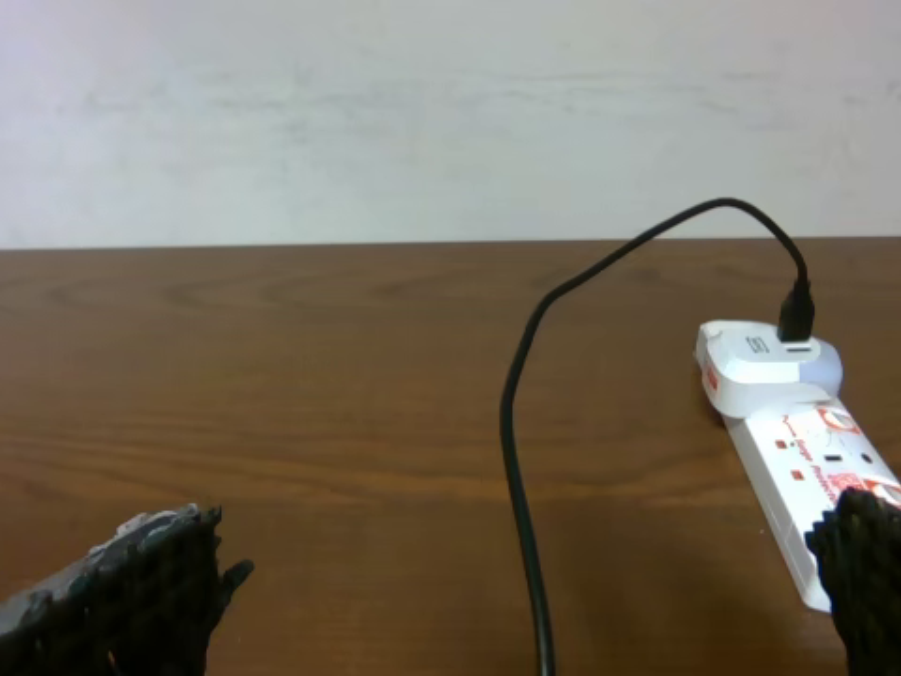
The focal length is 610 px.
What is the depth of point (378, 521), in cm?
31.3
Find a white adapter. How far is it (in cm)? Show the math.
Position in the image: (770, 378)
Opposite edges: (749, 475), (856, 425)
Size in pixels = sqrt((856 - 749)^2 + (475 - 425)^2) = 118 px
True size: about 6.5 cm
Distance = focal length * true size / size in pixels = 610 * 6.5 / 118 = 33.6 cm
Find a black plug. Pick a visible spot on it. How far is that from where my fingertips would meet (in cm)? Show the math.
Where the fingertips would meet: at (503, 559), depth: about 9.5 cm
Black plug: at (796, 320), depth: about 33.4 cm
Forward = object depth - fingertip depth = 33.4 - 9.5 = 23.9 cm
Right of the fingertips: about 16.1 cm
Down from the fingertips: about -4.3 cm
Distance = sqrt(forward^2 + right^2 + down^2) = sqrt(23.9^2 + 16.1^2 + (-4.3)^2) = 29.1 cm
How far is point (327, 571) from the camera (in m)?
0.288
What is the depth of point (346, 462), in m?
0.351
